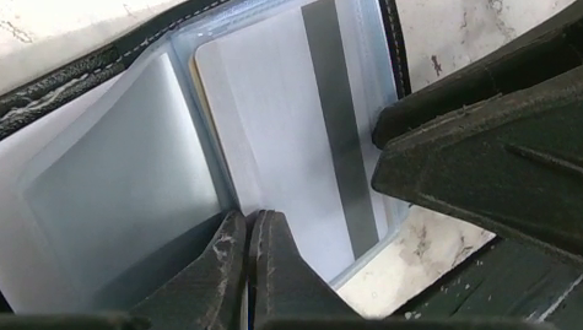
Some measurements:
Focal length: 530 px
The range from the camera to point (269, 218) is 13.4 centimeters.
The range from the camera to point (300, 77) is 15.4 centimeters.
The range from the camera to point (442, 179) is 14.2 centimeters.
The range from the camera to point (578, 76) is 12.5 centimeters.
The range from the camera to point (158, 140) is 13.4 centimeters.
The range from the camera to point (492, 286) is 27.2 centimeters.
